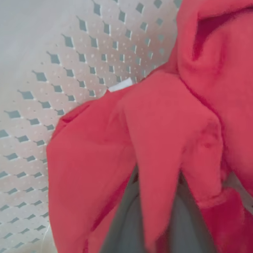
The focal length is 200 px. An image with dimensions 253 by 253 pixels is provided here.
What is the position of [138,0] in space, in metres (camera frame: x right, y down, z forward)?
(0.007, -0.070, 0.110)

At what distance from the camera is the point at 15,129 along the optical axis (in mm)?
132

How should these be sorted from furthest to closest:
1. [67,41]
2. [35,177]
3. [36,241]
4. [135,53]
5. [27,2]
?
1. [36,241]
2. [35,177]
3. [135,53]
4. [67,41]
5. [27,2]

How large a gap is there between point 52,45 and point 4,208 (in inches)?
4.71

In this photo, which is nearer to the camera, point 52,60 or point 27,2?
point 27,2

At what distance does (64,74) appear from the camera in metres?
0.135

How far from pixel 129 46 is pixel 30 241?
188mm

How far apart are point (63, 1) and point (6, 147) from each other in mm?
90

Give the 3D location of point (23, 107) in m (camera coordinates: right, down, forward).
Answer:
(-0.059, -0.011, 0.128)

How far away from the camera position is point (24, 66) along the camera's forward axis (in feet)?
0.371

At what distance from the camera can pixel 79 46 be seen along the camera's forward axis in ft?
0.415

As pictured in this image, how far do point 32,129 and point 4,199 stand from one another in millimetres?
55

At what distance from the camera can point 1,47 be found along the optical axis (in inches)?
3.88

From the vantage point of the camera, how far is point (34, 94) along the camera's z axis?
128mm

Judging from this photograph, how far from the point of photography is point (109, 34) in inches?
5.03

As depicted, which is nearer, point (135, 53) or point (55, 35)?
point (55, 35)

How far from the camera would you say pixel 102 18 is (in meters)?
0.118
